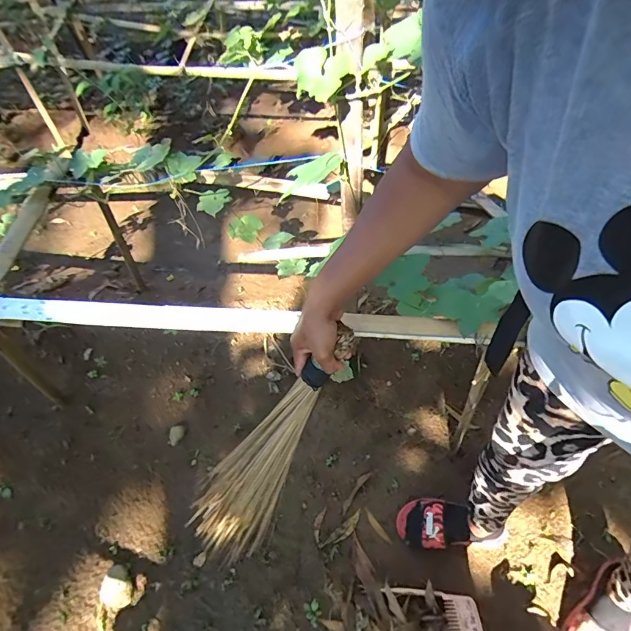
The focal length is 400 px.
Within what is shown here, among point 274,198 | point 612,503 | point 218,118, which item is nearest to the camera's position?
point 612,503

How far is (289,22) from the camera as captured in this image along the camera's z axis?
1.64m

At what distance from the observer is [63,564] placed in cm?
101.8

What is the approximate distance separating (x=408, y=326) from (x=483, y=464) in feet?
1.10

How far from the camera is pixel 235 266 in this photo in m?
1.67

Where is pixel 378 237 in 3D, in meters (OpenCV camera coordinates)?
(0.075, -0.093, 0.483)

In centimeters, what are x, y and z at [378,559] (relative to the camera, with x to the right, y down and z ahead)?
(15.4, 60.2, 100.0)

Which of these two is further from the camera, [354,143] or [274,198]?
[274,198]

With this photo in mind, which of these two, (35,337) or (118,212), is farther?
(118,212)

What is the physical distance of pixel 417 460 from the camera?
112.5cm

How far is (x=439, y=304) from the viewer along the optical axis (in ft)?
2.37

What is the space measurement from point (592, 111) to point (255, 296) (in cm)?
140.1

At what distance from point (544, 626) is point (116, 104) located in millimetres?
2509

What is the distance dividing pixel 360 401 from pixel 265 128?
1644 millimetres

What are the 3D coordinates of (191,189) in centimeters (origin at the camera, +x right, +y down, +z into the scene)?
(-37.2, -37.9, 121.8)

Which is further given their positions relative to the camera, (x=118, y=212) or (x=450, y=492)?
(x=118, y=212)

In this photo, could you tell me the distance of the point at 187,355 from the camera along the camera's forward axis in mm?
1395

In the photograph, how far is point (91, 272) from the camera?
1688mm

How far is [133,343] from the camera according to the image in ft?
4.60

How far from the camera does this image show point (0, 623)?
95.7 centimetres

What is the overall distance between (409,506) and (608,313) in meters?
0.96

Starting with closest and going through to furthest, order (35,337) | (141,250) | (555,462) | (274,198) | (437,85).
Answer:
1. (437,85)
2. (555,462)
3. (35,337)
4. (141,250)
5. (274,198)

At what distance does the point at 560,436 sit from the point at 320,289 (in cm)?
40.6
